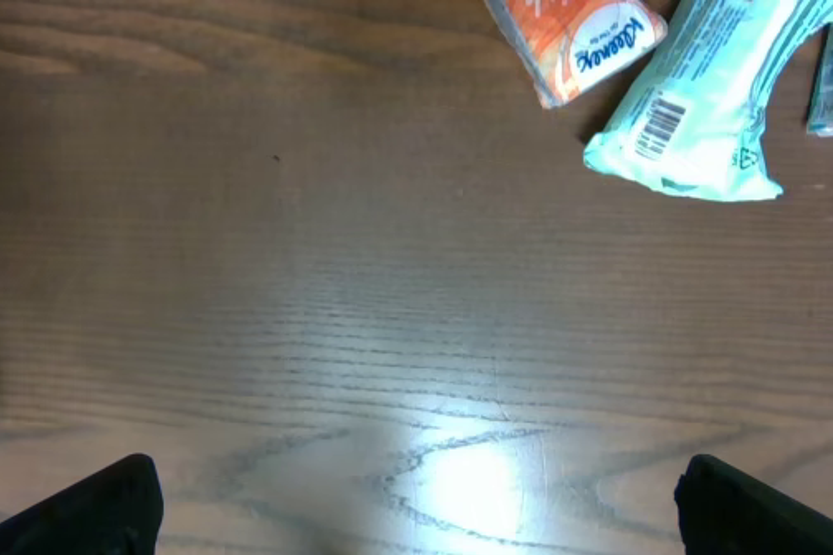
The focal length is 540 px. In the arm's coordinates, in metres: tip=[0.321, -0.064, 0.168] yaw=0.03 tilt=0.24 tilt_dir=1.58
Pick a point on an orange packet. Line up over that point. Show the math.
Orange packet: pixel (577, 38)
Where the gripper would land: (410, 289)
Gap right in the picture ≈ 0.064 m
Gap up in the picture ≈ 0.109 m
Picture right, in the arm's axes = (cos(yaw), sin(yaw)) = (cos(0.03), sin(0.03)) = (1.000, 0.030)
Picture up, in the arm's axes = (-sin(yaw), cos(yaw)) = (-0.030, 1.000)
Move = gap right × picture right + gap up × picture up = 0.064 × (1.000, 0.030) + 0.109 × (-0.030, 1.000) = (0.061, 0.111) m
Goal = tip + move = (0.321, -0.064) + (0.061, 0.111) = (0.382, 0.047) m
Length of the move = √(0.061² + 0.111²) = 0.127 m
Lined up already (within 0.02 m)? 0.127 ≥ 0.02, so no
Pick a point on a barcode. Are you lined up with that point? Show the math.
Barcode: pixel (665, 113)
Where the gripper would land: (410, 289)
Gap right in the picture ≈ 0.103 m
Gap up in the picture ≈ 0.082 m
Picture right, in the arm's axes = (cos(yaw), sin(yaw)) = (cos(0.03), sin(0.03)) = (1.000, 0.030)
Picture up, in the arm's axes = (-sin(yaw), cos(yaw)) = (-0.030, 1.000)
Move = gap right × picture right + gap up × picture up = 0.103 × (1.000, 0.030) + 0.082 × (-0.030, 1.000) = (0.101, 0.085) m
Goal = tip + move = (0.321, -0.064) + (0.101, 0.085) = (0.422, 0.021) m
Length of the move = √(0.101² + 0.085²) = 0.132 m
Lined up (within 0.02 m)? 0.132 ≥ 0.02, so no
